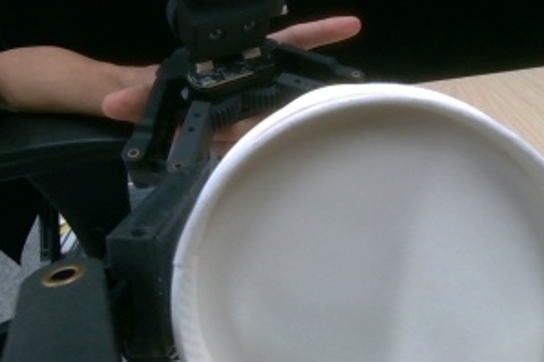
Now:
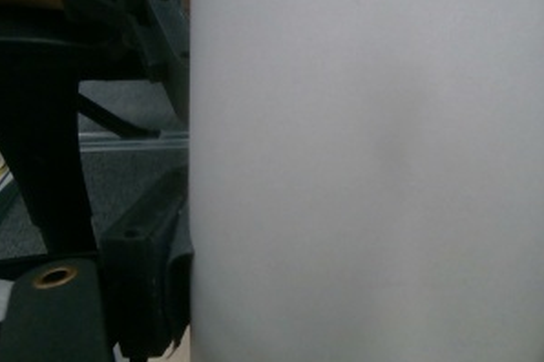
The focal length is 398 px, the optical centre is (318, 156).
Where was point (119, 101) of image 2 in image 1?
hidden
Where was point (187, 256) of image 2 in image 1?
moved
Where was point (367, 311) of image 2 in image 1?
out of view
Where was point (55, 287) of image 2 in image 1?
on the gripper
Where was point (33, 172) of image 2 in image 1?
[96, 240]
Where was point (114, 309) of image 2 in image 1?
on the gripper
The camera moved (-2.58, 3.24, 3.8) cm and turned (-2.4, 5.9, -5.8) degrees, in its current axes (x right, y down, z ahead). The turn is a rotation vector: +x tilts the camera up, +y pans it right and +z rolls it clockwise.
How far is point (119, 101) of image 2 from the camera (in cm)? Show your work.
In image 1: hidden, so can't triangulate
Depth by eye ≈ 136.2 cm
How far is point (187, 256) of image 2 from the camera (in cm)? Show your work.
In image 1: it moved, so can't triangulate
Depth by eye ≈ 6.9 cm
